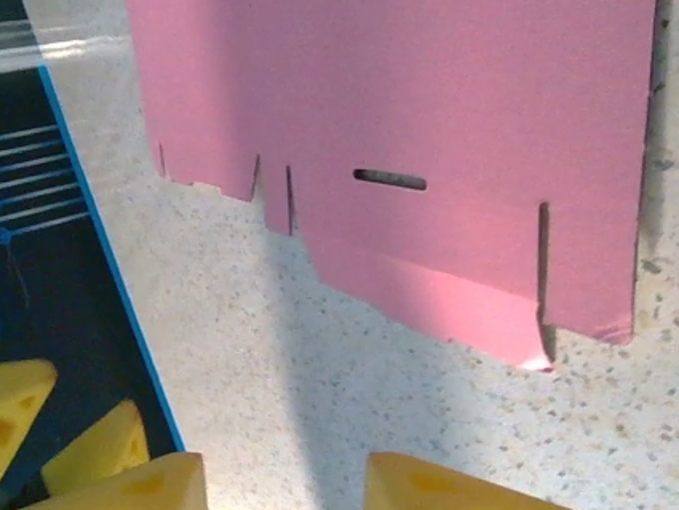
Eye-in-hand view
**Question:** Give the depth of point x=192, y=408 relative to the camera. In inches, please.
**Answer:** 21.2 inches or so.

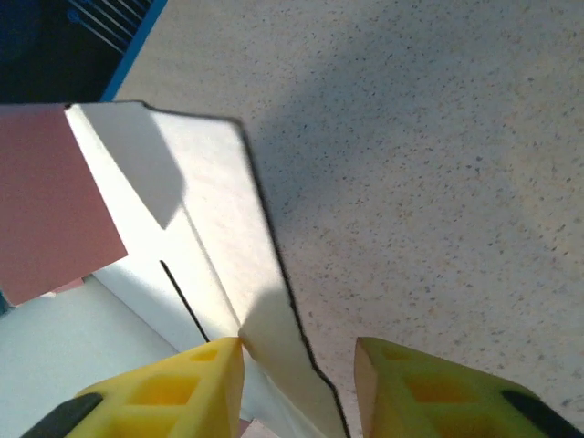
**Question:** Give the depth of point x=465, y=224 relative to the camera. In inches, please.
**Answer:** 10.2 inches or so.

